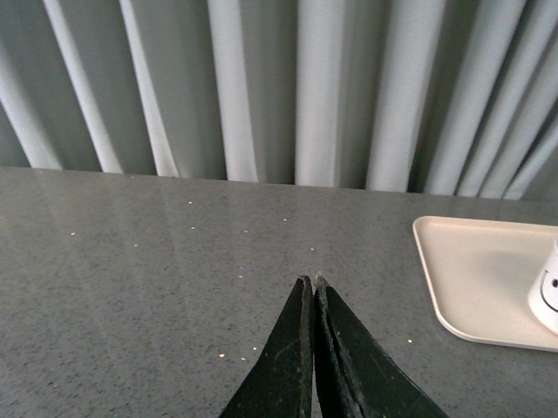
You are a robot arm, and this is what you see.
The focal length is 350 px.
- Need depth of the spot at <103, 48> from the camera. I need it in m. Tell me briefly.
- About 0.545 meters.
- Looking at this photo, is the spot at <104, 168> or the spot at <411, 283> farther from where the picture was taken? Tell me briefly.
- The spot at <104, 168> is deeper.
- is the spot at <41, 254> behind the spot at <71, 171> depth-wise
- No.
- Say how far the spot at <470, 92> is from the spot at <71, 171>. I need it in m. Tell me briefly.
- About 0.725 meters.
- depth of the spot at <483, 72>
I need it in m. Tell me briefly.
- Roughly 0.478 meters.
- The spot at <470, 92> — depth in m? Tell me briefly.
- Around 0.503 meters.
